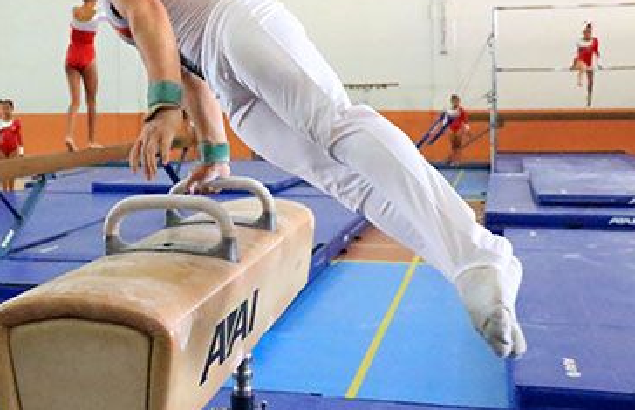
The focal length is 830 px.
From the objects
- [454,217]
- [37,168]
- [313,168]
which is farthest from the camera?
[37,168]

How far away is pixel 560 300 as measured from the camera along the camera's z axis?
3.43 m

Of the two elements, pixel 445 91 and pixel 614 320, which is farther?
pixel 445 91

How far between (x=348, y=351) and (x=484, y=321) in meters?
1.90

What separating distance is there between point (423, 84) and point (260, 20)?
10.3m

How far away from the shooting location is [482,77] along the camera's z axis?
1185cm

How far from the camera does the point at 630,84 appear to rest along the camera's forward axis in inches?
450

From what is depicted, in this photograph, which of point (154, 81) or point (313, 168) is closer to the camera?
point (154, 81)

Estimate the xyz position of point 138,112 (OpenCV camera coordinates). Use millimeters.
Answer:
(-2809, -1453, 12874)

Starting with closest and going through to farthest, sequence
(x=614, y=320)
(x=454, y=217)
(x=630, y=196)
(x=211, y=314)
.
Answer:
(x=211, y=314) → (x=454, y=217) → (x=614, y=320) → (x=630, y=196)

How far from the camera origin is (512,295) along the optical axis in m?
1.68

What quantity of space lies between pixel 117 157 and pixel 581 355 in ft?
7.19

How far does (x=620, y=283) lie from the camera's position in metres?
3.76

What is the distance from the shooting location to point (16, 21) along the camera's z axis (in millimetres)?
13244

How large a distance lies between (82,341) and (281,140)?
112cm

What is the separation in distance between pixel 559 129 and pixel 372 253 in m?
7.01

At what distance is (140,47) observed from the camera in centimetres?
185

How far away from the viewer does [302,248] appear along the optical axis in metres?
2.19

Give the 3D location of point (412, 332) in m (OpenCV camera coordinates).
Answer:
(0.42, 0.57, 3.73)

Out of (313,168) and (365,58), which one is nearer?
(313,168)

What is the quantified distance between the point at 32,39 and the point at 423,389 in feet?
38.8

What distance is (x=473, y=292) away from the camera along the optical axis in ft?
5.53

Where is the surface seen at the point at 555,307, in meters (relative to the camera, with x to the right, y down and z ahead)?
(0.95, 0.41, 3.33)
